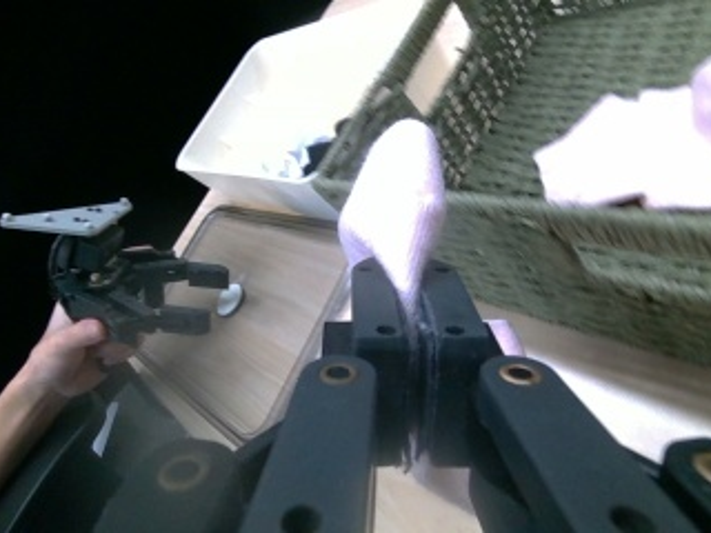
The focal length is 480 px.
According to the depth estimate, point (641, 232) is 151 millimetres from the camera.
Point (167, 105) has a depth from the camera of 1311 millimetres.
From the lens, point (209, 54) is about 1356 millimetres away.
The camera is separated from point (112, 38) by 1197 millimetres.
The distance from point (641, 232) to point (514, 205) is 45 millimetres.
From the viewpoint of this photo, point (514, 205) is 182 millimetres away.
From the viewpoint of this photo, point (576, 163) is 303 millimetres away.
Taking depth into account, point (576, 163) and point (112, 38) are 1270 millimetres apart.
